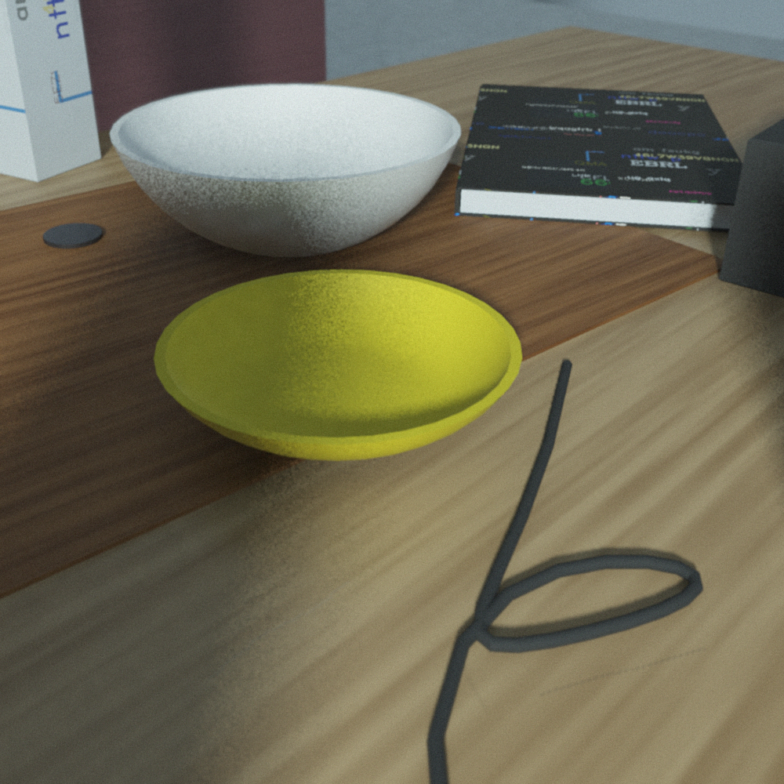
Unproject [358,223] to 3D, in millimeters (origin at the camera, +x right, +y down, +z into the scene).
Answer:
(-12, -60, 346)

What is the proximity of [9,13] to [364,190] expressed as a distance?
19.3 centimetres

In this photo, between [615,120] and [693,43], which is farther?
[693,43]

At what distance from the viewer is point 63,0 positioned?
0.431 metres

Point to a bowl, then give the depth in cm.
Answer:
[338,362], 29.3 cm

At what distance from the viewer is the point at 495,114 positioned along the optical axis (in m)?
0.506

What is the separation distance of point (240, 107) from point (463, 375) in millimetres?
210

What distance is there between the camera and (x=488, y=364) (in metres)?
0.275

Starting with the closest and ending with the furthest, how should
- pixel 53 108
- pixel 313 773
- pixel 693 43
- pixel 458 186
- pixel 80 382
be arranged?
pixel 313 773 → pixel 80 382 → pixel 458 186 → pixel 53 108 → pixel 693 43

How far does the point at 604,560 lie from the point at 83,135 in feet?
1.150

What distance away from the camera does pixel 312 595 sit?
21.4cm

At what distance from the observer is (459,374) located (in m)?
0.282

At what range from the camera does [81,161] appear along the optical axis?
0.466 metres

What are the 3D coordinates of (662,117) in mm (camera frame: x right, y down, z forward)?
(141, -144, 506)

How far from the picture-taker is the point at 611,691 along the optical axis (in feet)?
0.628

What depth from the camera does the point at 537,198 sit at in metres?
0.407

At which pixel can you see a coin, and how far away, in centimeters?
(72, 235), 38.2 centimeters

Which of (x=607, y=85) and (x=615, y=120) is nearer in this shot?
(x=615, y=120)

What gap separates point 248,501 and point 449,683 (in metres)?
0.078
